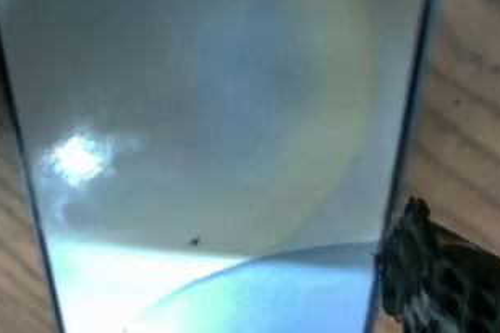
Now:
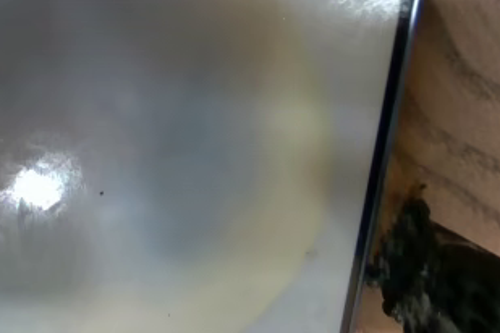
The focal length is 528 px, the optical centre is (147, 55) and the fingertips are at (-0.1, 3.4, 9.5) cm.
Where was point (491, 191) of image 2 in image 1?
out of view
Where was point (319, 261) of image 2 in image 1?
[363, 164]
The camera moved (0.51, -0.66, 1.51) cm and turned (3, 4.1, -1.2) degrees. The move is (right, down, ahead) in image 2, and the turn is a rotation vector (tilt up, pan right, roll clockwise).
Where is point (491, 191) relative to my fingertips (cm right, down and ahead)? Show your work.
Same point in image 1: out of view, so can't triangulate
Depth by eye ≈ 8.9 cm
Right of the camera = (x − centre x) × depth / focal length = (491 − 147) × 8.9 / 528 = 5.8 cm
Down from the camera = (y − centre y) × depth / focal length = (191 − 55) × 8.9 / 528 = 2.3 cm
Offset = (right, down, depth) − fingertips = (5.8, 2.3, 8.9) − (-0.1, 3.4, 9.5) = (5.9, -1.1, -0.6) cm
Between the fingers? no
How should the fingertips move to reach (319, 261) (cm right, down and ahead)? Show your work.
Same point in image 1: (363, 164)
Lens distortion: small
Without the rotation = (363, 164) rotated by (-3, -4.1, 1.2) degrees = (320, 194)
Shift in y = 194 − 261 = -67 px
Pixels from centre = 194 − 55 = 139 px
Depth = (focal length × move down − pixels from centre × move ahead) / shift = (528 × (-0.66) − 139 × 1.51) / (-67) = (-348.48 − 209.89) / (-67) = -558.37 / (-67) = 8.3 cm
Right of the camera = (x − centre x) × depth / focal length = (319 − 147) × 8.3 / 528 = 2.7 cm
Down from the camera = (y − centre y) × depth / focal length = (261 − 55) × 8.3 / 528 = 3.2 cm
Offset = (right, down, depth) − fingertips = (2.7, 3.2, 8.3) − (-0.1, 3.4, 9.5) = (2.8, -0.2, -1.2) cm
Between the fingers? maybe
